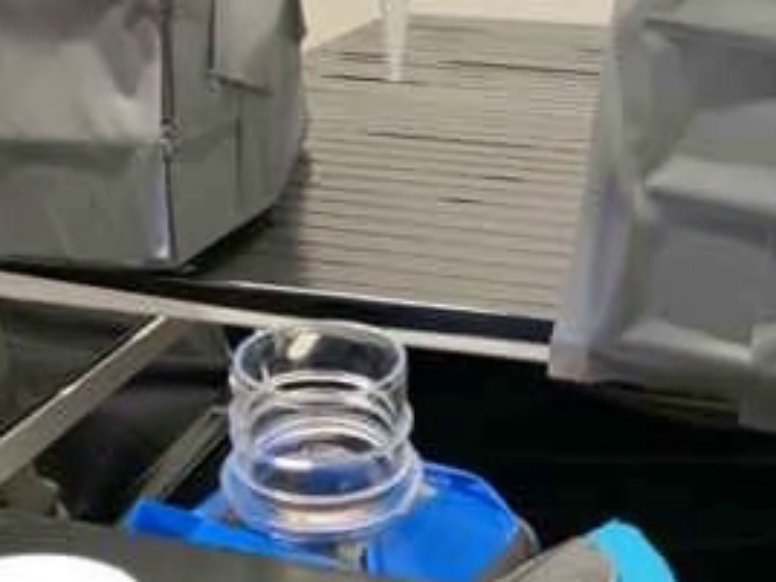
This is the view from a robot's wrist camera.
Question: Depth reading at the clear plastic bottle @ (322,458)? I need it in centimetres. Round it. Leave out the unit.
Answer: 24

